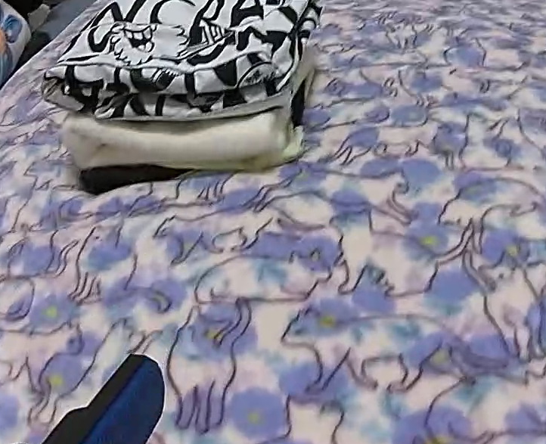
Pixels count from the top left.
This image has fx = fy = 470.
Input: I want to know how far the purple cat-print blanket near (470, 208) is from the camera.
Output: 42.2 centimeters
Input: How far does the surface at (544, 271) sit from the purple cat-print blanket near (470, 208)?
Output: 10.1 centimeters
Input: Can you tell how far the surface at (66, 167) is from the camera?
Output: 57.9 centimeters
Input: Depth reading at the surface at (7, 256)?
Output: 46.2 centimeters
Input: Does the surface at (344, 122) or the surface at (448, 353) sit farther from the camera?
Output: the surface at (344, 122)
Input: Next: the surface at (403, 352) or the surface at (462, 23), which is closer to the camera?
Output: the surface at (403, 352)
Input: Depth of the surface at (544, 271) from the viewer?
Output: 34.9 centimeters
